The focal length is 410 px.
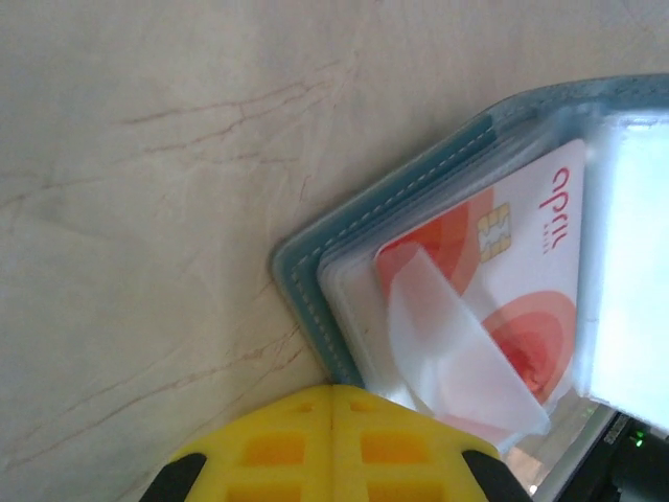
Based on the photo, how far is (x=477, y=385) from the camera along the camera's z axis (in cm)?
9.7

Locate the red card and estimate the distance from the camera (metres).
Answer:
(523, 261), 0.097 metres

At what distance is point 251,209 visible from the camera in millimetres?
70

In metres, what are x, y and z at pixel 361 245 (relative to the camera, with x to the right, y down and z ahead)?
(0.006, -0.001, 0.078)

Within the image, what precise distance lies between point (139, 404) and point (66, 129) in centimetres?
4.2

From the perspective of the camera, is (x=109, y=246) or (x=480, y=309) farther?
(x=480, y=309)

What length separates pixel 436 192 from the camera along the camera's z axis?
8.5 cm

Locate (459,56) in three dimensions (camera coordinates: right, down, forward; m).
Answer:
(0.030, -0.045, 0.095)

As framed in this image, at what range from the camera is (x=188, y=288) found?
66 millimetres

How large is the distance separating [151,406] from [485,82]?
0.340 ft

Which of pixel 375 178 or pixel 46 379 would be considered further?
pixel 375 178

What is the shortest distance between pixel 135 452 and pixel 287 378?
30 millimetres

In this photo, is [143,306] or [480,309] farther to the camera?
[480,309]

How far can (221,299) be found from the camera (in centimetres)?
7.0

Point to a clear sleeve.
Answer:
(460,366)

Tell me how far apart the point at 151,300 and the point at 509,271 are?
0.252ft

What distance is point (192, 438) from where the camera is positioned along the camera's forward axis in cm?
7.3

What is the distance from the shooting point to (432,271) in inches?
3.21

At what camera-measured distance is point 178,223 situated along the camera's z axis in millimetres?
62
